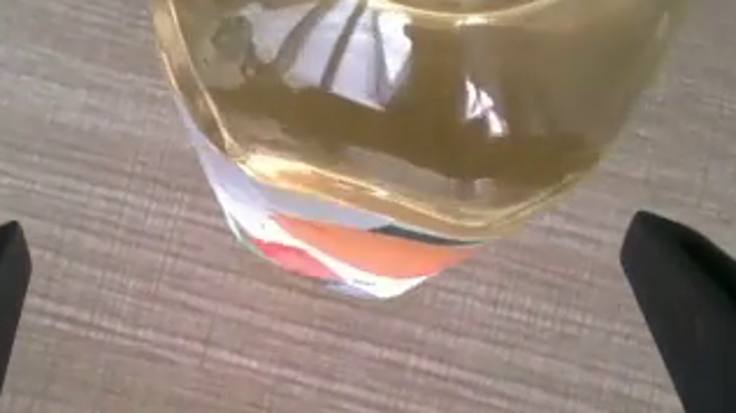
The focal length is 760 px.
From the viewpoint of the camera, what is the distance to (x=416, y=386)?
0.212 meters

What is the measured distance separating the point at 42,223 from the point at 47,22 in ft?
0.207

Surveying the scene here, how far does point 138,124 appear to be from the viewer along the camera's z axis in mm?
222

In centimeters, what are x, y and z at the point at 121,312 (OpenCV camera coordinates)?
(-7.0, 3.0, 20.8)

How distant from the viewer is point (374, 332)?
214 mm

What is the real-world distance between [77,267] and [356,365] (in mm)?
85

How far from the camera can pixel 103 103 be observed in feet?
0.729

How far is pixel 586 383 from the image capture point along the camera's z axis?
0.712 ft

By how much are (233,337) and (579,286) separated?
0.099 metres

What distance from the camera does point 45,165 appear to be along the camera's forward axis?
0.709ft

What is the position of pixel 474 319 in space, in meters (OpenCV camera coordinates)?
(0.029, 0.032, 0.218)

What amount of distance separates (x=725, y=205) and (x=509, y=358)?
7.6cm

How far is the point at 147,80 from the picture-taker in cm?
22.5

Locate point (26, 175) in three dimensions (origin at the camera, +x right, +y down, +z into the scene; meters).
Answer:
(-0.101, -0.010, 0.215)

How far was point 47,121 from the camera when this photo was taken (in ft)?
0.719

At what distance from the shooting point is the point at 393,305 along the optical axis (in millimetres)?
216
